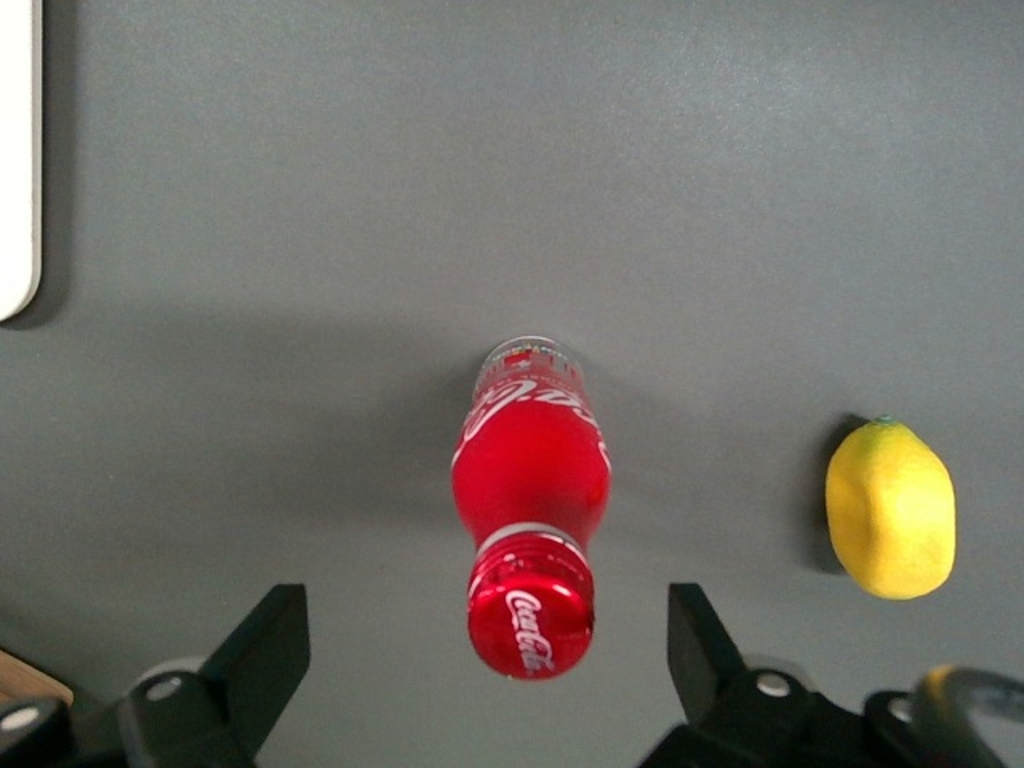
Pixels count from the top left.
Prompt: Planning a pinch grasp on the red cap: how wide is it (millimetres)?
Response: 23 mm

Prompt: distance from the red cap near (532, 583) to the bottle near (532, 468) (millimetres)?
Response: 45 mm

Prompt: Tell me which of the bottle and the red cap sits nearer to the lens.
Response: the red cap

